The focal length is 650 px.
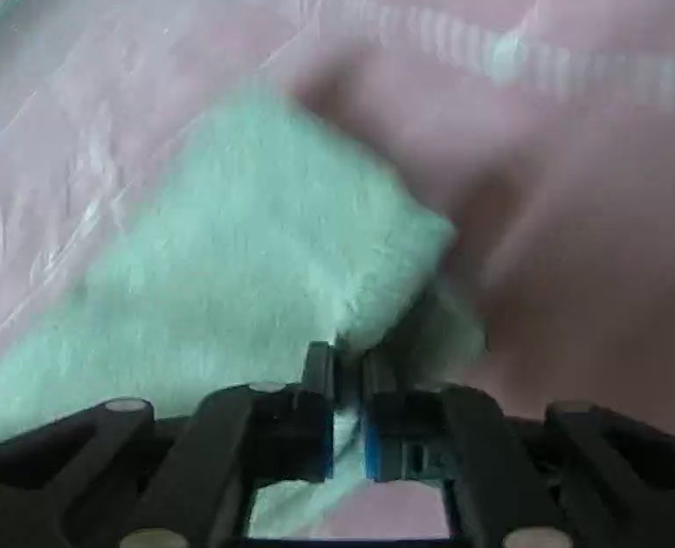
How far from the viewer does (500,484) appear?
7.2cm

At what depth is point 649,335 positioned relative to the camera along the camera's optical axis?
148 mm

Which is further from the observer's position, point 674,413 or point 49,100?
point 49,100

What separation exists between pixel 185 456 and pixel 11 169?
17.42 inches

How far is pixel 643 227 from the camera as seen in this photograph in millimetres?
165

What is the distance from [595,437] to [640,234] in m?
0.10

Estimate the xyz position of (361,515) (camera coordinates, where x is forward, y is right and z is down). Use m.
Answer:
(0.148, 0.006, 0.059)

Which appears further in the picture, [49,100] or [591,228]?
[49,100]

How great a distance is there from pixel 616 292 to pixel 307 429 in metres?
0.10

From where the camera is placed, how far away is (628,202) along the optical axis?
0.563ft

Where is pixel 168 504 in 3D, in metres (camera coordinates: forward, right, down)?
(0.067, -0.019, 0.026)

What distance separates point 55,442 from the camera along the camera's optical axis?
0.08m

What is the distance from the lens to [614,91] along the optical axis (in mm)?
195

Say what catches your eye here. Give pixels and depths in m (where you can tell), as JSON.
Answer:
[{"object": "bed cover", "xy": [670, 183], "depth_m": 0.166}, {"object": "pants", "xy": [225, 244]}]

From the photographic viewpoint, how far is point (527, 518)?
0.06 m

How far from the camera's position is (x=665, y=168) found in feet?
0.56

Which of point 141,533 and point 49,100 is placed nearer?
point 141,533
